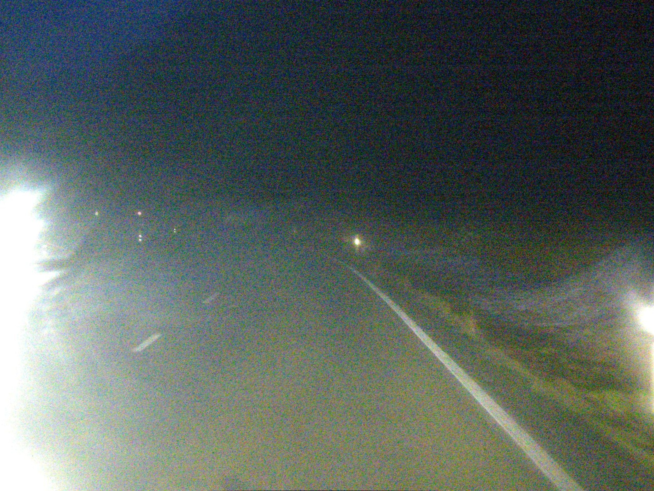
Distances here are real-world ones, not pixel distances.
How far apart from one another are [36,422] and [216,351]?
6.25 metres

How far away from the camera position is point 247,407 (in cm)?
1191

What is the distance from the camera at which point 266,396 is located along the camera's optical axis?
12.4 metres

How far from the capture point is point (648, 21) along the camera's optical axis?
30825 millimetres

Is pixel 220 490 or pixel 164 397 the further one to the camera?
pixel 164 397

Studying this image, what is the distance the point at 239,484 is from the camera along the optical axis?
838cm

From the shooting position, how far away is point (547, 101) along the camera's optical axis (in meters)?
40.3

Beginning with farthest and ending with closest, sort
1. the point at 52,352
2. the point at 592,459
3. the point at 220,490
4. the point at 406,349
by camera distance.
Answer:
the point at 406,349
the point at 52,352
the point at 592,459
the point at 220,490

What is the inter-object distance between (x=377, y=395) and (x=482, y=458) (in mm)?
3308

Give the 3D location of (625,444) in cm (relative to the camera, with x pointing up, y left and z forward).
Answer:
(-128, -194, 914)

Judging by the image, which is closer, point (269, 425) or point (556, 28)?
point (269, 425)

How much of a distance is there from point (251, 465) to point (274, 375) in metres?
4.91

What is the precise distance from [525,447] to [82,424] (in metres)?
3.50

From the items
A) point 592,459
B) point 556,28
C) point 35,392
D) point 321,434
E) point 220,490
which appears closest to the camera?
point 220,490

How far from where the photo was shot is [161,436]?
10.3 m

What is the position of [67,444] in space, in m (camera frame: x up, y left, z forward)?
(-1.39, 1.82, 9.80)

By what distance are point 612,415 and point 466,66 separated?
116 ft

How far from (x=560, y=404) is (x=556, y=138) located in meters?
30.5

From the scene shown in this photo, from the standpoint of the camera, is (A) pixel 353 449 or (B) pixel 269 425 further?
(B) pixel 269 425

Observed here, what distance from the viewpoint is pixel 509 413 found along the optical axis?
1138 cm

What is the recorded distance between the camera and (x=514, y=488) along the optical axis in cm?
824

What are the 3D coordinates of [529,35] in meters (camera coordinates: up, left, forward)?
(5.49, -5.35, 36.99)

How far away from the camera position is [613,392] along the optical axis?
39.5 ft
